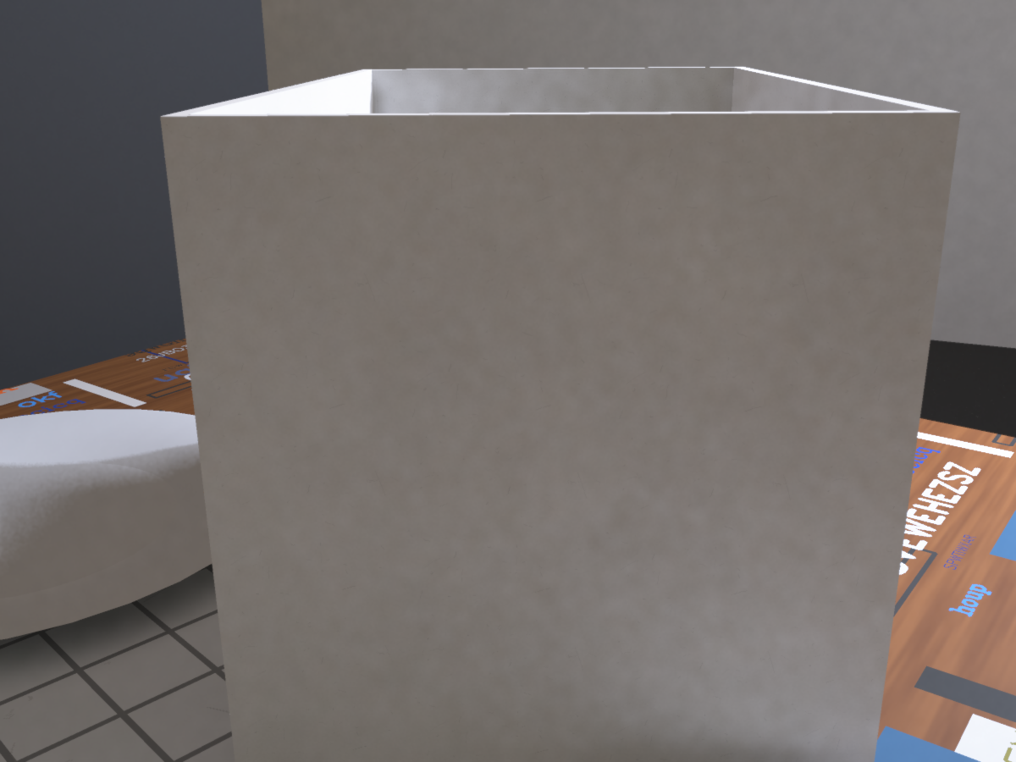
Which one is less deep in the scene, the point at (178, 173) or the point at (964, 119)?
the point at (178, 173)
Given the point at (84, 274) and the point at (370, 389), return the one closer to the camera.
the point at (370, 389)
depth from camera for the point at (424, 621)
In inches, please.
approx. 12.0 inches
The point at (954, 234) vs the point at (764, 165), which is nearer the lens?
the point at (764, 165)
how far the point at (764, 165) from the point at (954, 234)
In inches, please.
approx. 137.3 inches
